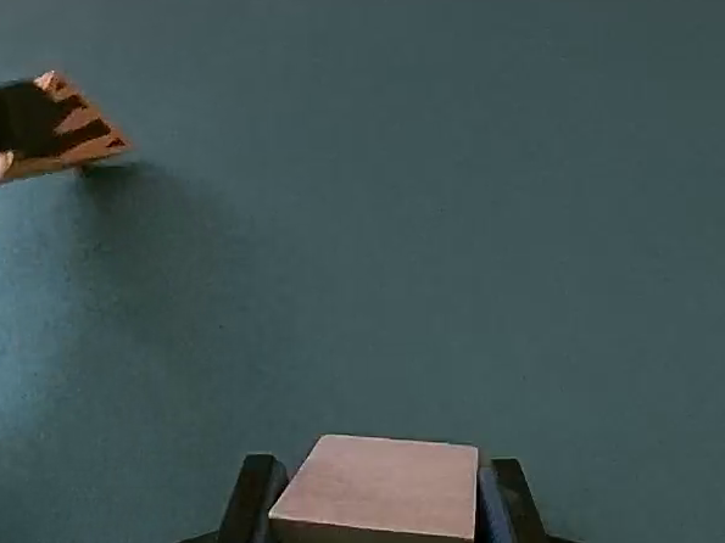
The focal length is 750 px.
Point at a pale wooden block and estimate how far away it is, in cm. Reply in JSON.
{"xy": [371, 509], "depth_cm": 10.5}
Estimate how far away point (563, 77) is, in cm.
23.4
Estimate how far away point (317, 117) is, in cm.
24.6
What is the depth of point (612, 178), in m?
0.198
